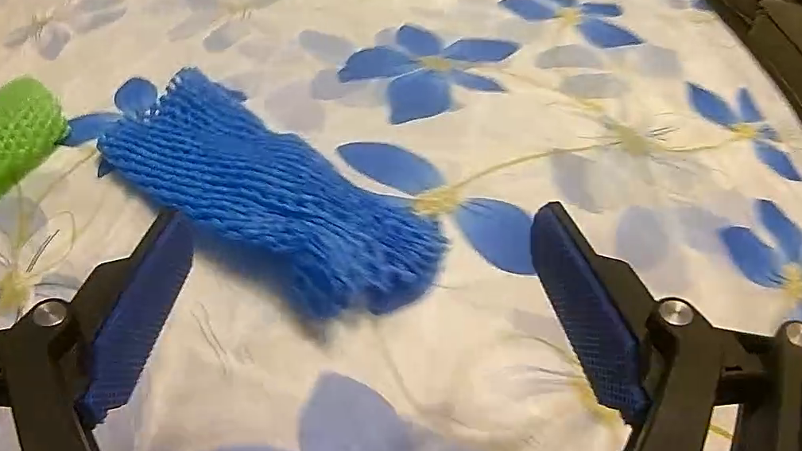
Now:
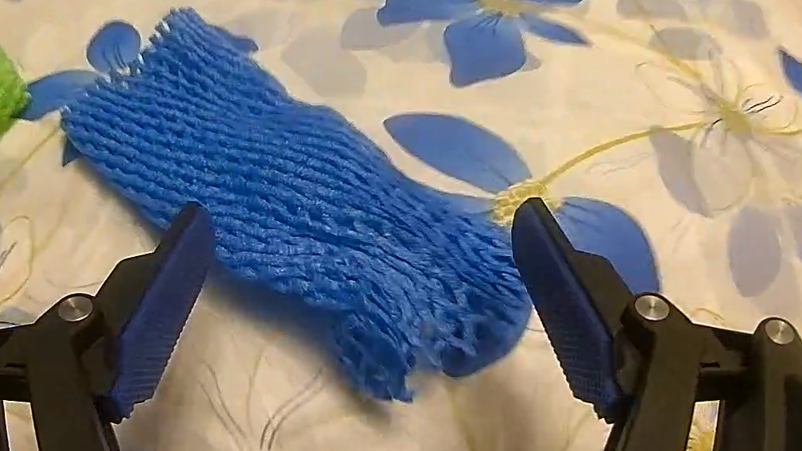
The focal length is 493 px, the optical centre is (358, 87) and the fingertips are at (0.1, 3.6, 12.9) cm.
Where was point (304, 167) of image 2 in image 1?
[274, 170]
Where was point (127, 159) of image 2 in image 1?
[150, 168]
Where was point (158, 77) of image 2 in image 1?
[172, 115]
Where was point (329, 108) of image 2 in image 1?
[295, 135]
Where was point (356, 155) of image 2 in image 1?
[311, 163]
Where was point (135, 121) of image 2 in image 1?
[155, 143]
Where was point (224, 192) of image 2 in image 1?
[219, 186]
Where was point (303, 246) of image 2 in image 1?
[271, 218]
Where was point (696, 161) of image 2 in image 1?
[591, 173]
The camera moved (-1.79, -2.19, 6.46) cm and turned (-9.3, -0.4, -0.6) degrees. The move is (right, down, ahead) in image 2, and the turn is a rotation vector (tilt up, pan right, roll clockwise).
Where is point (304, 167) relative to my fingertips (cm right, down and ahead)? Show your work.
Match in image 1: (274, 170)
Lens distortion: small
With the camera's turn undone = (274, 170) rotated by (9.3, 0.4, 0.6) degrees = (278, 88)
Disparity in y = 88 − 167 = -79 px
Pixels from centre = 88 − 87 = 1 px
Depth = (focal length × move down − pixels from centre × move ahead) ÷ disparity = (493 × (-2.19) − 1 × 6.46) ÷ (-79) = (-1079.67 − 6.46) ÷ (-79) = -1086.13 ÷ (-79) = 13.7 cm
Right of the camera = (x − centre x) × depth ÷ focal length = (304 − 358) × 13.7 ÷ 493 = -1.5 cm
Down from the camera = (y − centre y) × depth ÷ focal length = (167 − 87) × 13.7 ÷ 493 = 2.2 cm
Offset = (right, down, depth) − fingertips = (-1.5, 2.2, 13.7) − (0.1, 3.6, 12.9) = (-1.6, -1.4, 0.8) cm
Between the fingers? maybe
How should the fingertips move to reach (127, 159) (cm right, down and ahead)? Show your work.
Match in image 1: (150, 168)
Lens distortion: large, but it has little effect on this depth
With the camera's turn undone = (150, 168) rotated by (9.3, 0.4, 0.6) degrees = (156, 85)
Disparity in y = 85 − 159 = -74 px
Pixels from centre = 85 − 87 = -2 px
Depth = (focal length × move down − pixels from centre × move ahead) ÷ disparity = (493 × (-2.19) − (-2) × 6.46) ÷ (-74) = (-1079.67 − (-12.92)) ÷ (-74) = -1066.75 ÷ (-74) = 14.4 cm
Right of the camera ≈ -7.3 cm
Down from the camera ≈ 2.3 cm
Offset = (right, down, depth) − fingertips = (-7.3, 2.3, 14.4) − (0.1, 3.6, 12.9) = (-7.4, -1.3, 1.5) cm
Between the fingers? no
